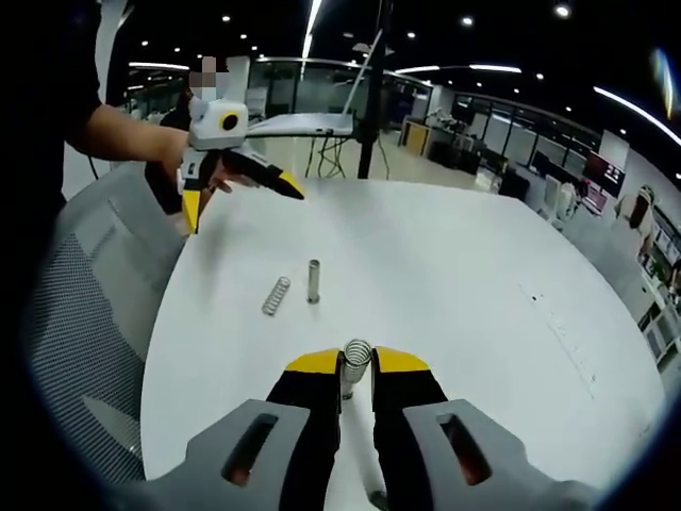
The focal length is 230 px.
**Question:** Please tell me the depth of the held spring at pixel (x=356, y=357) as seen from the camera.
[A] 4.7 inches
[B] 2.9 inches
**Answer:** [A] 4.7 inches

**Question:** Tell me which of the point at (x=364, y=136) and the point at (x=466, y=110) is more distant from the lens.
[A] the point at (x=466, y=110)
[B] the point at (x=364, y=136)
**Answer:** [A] the point at (x=466, y=110)

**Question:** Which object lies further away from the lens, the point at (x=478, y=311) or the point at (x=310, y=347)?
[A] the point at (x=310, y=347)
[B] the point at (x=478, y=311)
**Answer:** [B] the point at (x=478, y=311)

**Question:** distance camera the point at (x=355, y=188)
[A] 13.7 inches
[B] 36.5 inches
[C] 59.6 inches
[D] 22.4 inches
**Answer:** [D] 22.4 inches

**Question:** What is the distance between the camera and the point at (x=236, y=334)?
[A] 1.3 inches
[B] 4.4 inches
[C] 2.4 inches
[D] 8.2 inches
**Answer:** [D] 8.2 inches

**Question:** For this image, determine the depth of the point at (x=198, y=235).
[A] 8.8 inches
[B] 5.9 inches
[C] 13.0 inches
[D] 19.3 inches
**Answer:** [C] 13.0 inches

